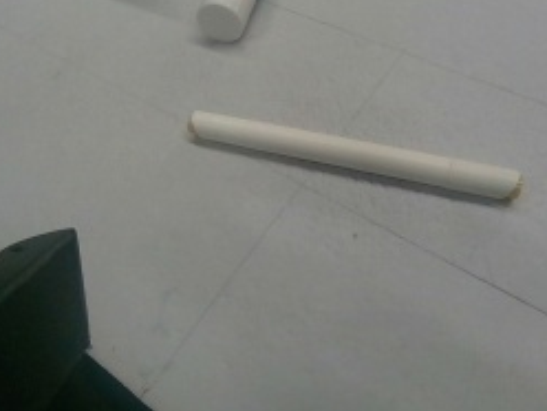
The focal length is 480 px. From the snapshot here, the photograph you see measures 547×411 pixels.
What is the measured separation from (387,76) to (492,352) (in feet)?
0.453

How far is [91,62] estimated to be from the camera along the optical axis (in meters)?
0.275

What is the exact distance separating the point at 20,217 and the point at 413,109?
19.4cm

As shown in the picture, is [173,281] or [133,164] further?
[133,164]

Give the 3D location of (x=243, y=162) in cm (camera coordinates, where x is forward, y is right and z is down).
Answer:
(22.5, -1.4, -2.0)

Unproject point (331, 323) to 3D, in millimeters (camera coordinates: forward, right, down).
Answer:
(184, 23, 46)

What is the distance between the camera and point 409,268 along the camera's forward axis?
19.0 cm

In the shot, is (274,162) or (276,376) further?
(274,162)

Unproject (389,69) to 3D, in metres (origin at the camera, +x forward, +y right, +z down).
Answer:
(0.242, 0.058, -0.068)

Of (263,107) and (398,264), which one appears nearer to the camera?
(398,264)

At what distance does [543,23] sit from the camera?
0.244 metres

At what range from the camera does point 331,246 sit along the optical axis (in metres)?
0.199

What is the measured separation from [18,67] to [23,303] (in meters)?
0.256

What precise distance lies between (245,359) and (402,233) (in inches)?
3.18

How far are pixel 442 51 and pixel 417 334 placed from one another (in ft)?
0.476

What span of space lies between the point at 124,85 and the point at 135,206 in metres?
0.079

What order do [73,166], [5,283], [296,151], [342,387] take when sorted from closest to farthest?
1. [5,283]
2. [342,387]
3. [296,151]
4. [73,166]

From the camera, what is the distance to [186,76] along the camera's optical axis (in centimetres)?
25.9

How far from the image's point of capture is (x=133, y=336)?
192 millimetres

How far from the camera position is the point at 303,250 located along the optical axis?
7.87 inches

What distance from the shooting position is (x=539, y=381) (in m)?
0.164

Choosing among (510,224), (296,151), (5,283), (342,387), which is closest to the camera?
(5,283)

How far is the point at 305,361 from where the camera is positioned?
0.178 meters
